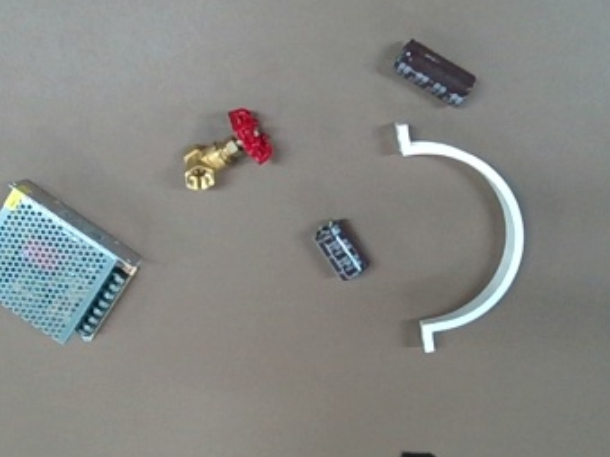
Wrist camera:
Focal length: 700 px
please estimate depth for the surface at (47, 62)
23.1 inches.

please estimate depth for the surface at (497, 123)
23.6 inches.

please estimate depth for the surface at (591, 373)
25.3 inches.

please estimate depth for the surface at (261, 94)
23.4 inches.

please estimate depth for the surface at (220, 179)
23.9 inches.

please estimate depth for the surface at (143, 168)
23.8 inches.

